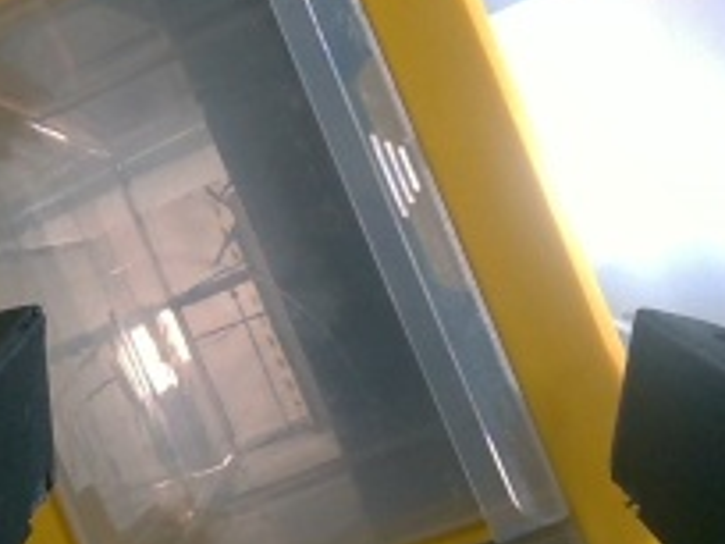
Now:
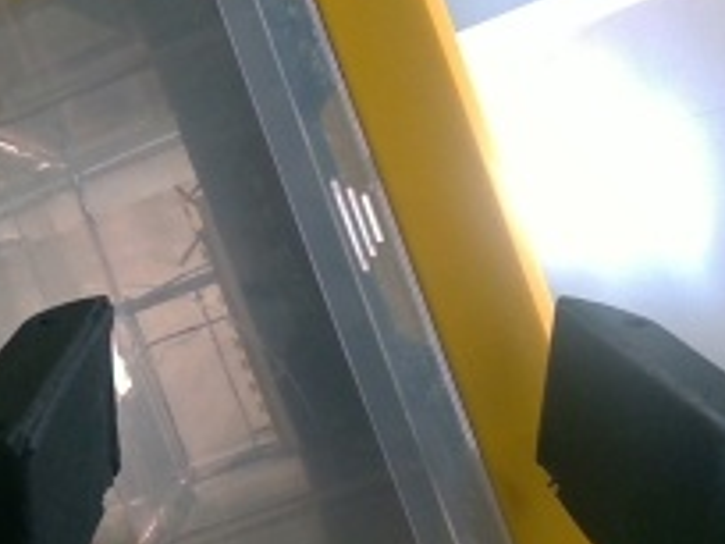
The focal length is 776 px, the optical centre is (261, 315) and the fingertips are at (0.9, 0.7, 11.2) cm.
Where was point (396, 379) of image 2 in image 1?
[437, 316]
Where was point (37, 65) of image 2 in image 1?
[77, 60]
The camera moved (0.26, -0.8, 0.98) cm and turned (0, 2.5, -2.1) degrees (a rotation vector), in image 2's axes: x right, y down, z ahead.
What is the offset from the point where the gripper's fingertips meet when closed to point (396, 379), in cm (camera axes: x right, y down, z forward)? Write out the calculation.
In image 1: (437, 316)
Lens distortion: small
With the camera's turn undone = (437, 316) rotated by (0, -2.5, 2.1) degrees = (402, 322)
Disparity in y = 322 - 379 = -57 px
Pixels from centre = 322 - 315 = 7 px
Depth = (focal length × move down - pixels from centre × move ahead) / disparity = (776 × (-0.8) - 7 × 0.98) / (-57) = (-620.8 - 6.86) / (-57) = -627.66 / (-57) = 11.0 cm
Right of the camera = (x - centre x) × depth / focal length = (396 - 261) × 11.0 / 776 = 1.9 cm
Down from the camera = (y - centre y) × depth / focal length = (379 - 315) × 11.0 / 776 = 0.9 cm
Offset = (right, down, depth) - fingertips = (1.9, 0.9, 11.0) - (0.9, 0.7, 11.2) = (1.0, 0.2, -0.2) cm
Is that point where the fingertips would close? yes
